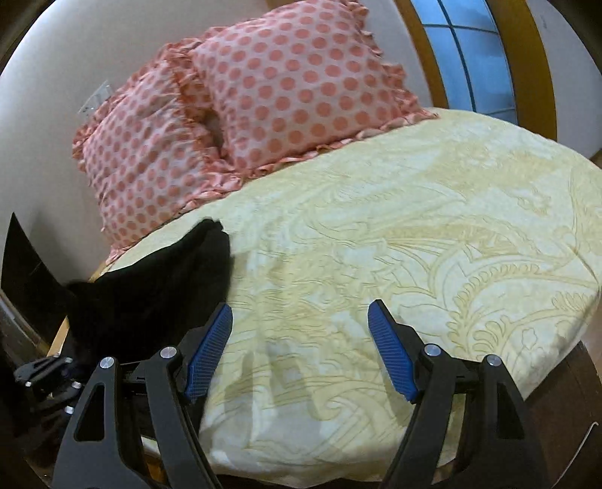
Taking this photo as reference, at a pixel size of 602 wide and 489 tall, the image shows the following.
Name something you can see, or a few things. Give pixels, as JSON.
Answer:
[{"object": "window", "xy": [474, 56]}, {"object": "pants", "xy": [158, 286]}]

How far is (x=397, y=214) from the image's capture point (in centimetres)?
18.2

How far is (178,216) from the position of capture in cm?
49.4

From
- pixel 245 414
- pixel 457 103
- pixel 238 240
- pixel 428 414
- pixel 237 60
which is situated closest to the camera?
pixel 428 414

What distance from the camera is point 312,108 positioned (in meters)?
0.379

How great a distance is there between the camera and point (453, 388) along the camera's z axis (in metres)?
0.050

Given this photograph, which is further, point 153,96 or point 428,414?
point 153,96

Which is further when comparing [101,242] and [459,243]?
[101,242]

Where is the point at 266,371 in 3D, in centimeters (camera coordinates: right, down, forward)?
(-1.9, 7.1, 11.5)

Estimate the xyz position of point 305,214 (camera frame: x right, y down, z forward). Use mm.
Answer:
(4, -30, 240)

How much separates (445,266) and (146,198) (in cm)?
60.0

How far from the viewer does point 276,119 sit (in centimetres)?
39.5

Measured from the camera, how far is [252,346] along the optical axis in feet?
0.434

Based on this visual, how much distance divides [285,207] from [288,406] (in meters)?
0.221

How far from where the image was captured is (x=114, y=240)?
530mm

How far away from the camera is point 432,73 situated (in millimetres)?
494

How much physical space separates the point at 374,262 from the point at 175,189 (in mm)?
489

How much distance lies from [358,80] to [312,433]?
1.630 ft
